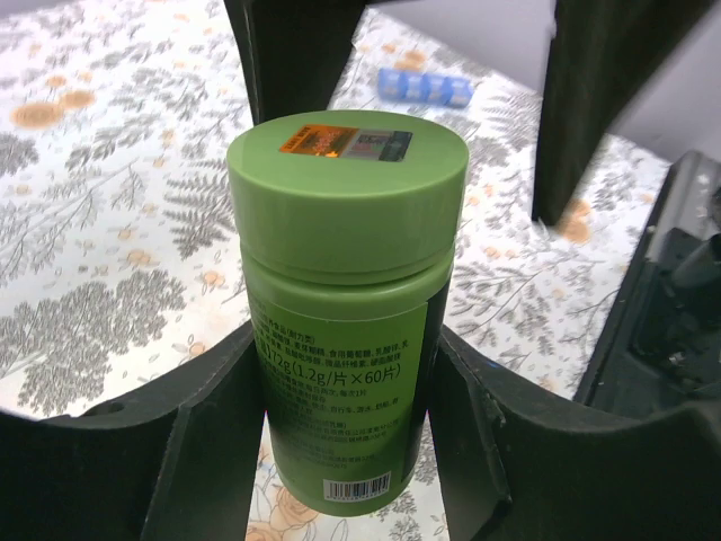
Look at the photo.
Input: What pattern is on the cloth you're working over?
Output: It has a printed pattern of grey leafy sprigs and orange flowers on white.
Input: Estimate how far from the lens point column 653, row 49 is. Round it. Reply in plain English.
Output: 4 inches, roughly.
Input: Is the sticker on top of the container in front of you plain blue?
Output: No, the sticker is orange and silvery grey.
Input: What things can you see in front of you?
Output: A green bottle, black gripper fingers, a patterned cloth, a small blue object and a black object at the right
